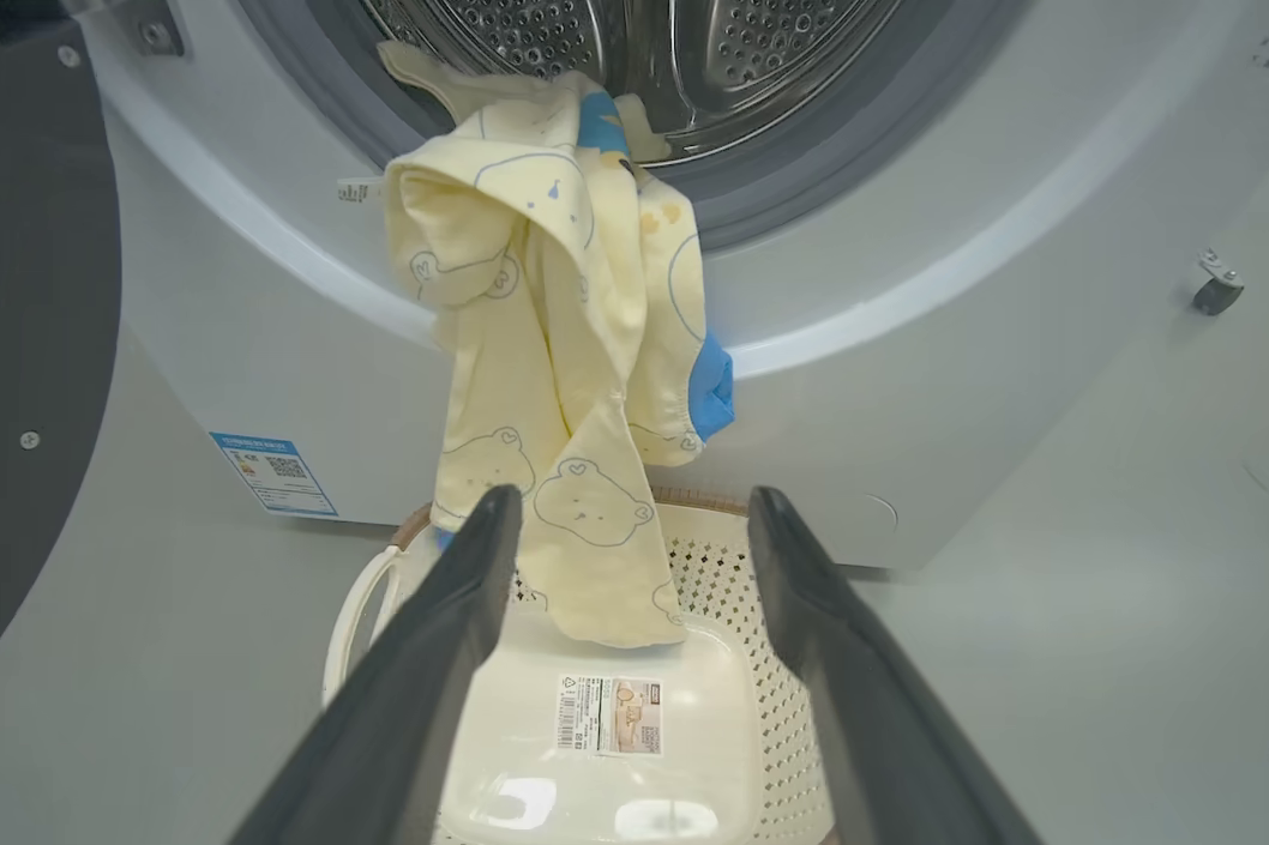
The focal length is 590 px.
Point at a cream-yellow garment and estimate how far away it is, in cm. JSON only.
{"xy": [518, 237], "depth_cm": 28.7}
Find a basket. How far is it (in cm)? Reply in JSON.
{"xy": [721, 798], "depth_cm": 39.9}
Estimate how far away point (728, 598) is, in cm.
45.7
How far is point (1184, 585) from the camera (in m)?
0.54
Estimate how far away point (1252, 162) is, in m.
0.23
